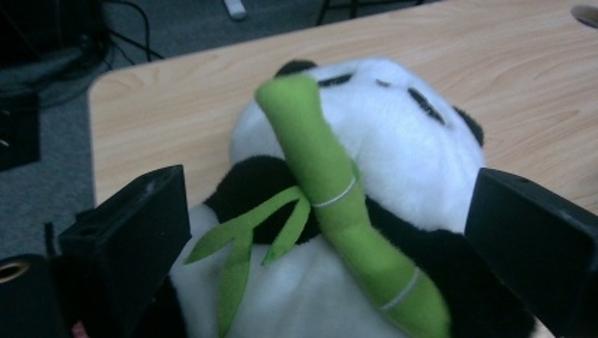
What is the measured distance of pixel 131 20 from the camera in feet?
4.259

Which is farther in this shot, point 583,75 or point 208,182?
point 583,75

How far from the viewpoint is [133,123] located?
255 millimetres

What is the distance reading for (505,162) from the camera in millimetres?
246

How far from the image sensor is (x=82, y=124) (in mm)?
1040

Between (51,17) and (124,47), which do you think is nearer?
(51,17)

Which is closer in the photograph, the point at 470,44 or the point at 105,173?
the point at 105,173

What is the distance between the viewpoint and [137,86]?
0.904 feet

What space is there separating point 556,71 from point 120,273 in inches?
15.85

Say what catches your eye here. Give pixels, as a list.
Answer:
- green bamboo stalk (332,190)

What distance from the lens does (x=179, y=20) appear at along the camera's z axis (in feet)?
4.281

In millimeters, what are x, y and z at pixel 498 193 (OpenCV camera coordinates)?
(51, 6, 78)

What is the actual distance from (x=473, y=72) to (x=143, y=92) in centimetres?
31.5

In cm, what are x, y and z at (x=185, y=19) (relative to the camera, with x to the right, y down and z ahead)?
(-48.3, -64.7, 131.0)

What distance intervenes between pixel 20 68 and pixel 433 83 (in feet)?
4.800

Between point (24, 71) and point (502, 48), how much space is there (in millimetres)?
1487

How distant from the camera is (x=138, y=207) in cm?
6.7

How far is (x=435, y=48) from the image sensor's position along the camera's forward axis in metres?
0.317
